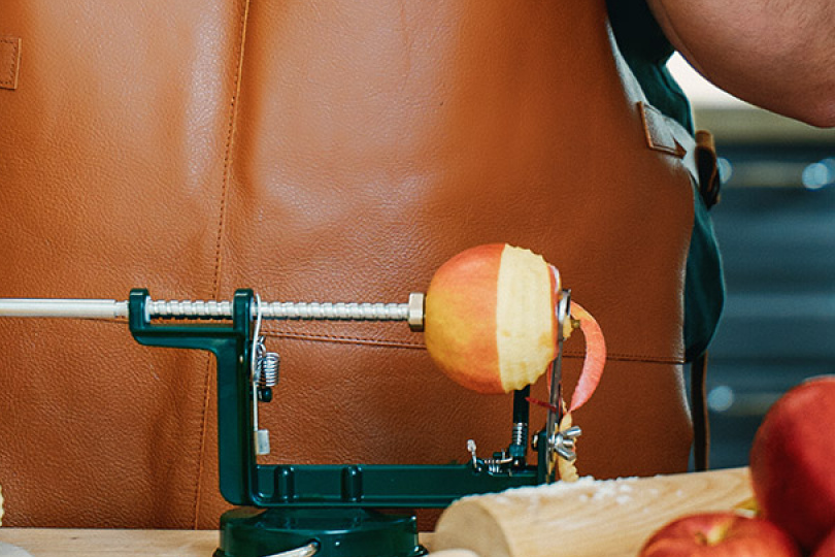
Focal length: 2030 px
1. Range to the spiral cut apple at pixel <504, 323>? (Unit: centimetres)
101.0 centimetres
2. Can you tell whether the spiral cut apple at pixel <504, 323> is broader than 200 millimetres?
No
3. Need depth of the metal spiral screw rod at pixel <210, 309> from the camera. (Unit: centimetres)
104.4 centimetres
